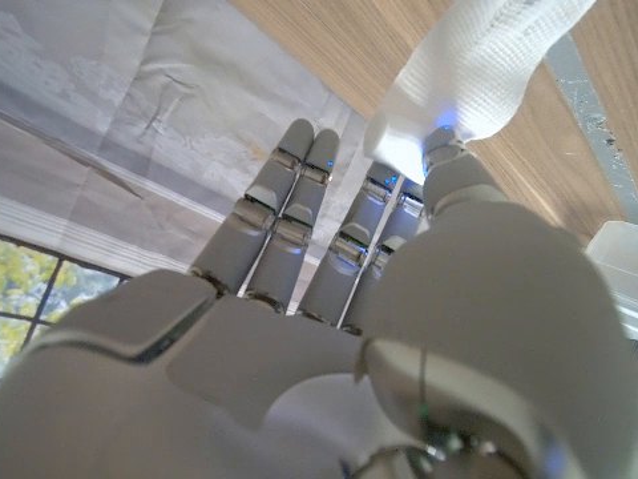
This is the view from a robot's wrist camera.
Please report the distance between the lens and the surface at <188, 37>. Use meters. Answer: 0.314
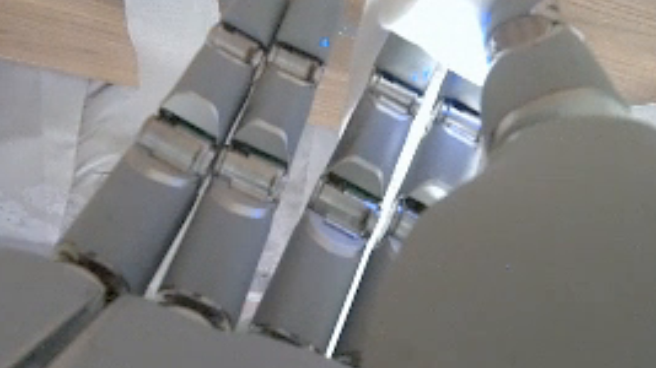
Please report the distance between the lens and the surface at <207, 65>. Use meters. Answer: 0.122
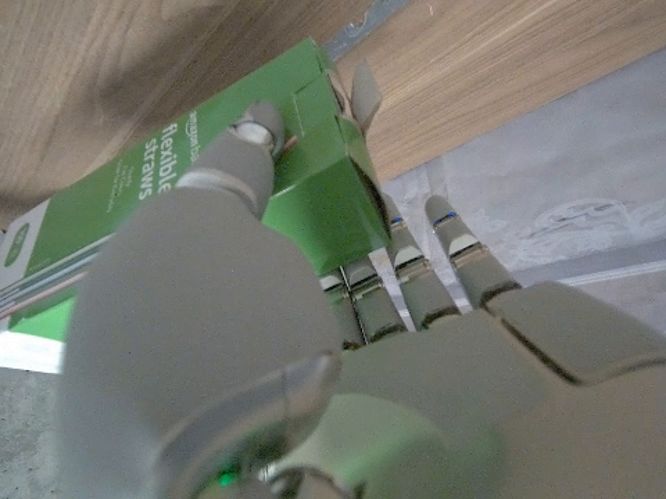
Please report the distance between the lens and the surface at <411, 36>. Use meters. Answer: 0.254
